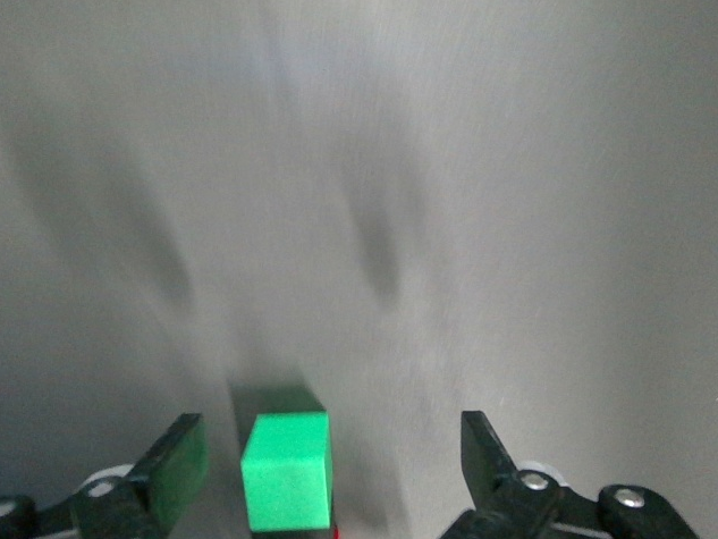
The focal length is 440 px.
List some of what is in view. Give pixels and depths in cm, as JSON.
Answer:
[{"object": "green cube", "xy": [287, 471], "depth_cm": 17.7}]

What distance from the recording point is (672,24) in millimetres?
173

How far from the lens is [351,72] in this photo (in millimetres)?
175

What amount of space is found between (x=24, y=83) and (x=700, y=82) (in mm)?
271

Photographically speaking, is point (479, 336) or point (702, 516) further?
point (702, 516)

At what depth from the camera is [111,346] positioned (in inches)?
7.96

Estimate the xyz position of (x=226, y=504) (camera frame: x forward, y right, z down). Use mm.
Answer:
(227, -69, 123)

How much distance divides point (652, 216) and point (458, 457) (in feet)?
0.486

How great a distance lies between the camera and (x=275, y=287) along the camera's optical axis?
198mm

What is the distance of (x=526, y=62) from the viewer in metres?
0.176

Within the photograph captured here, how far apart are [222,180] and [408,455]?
0.161 meters

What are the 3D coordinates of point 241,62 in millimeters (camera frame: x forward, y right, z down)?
(173, -46, -81)

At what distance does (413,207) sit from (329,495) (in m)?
0.135

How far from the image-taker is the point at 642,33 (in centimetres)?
17.4

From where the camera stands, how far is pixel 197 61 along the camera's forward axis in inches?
6.79

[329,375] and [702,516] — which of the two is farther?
[702,516]

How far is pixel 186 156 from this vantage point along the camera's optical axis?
182 millimetres

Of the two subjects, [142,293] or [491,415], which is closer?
[142,293]
